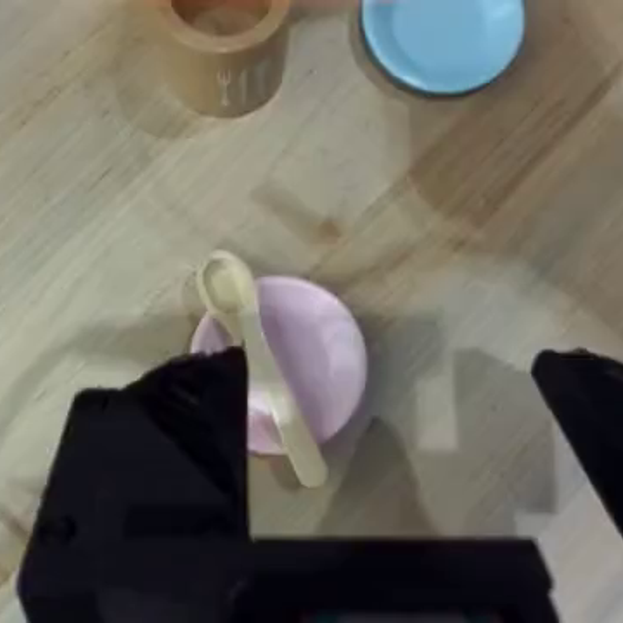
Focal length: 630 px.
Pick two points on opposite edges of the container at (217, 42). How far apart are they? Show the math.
True span ≈ 5.7 cm
Edge pixels: (156, 58), (282, 58)
Span in pixels = 282 − 156 = 126 px
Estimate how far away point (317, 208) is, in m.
0.305
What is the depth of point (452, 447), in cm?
29.0
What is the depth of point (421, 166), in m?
0.310
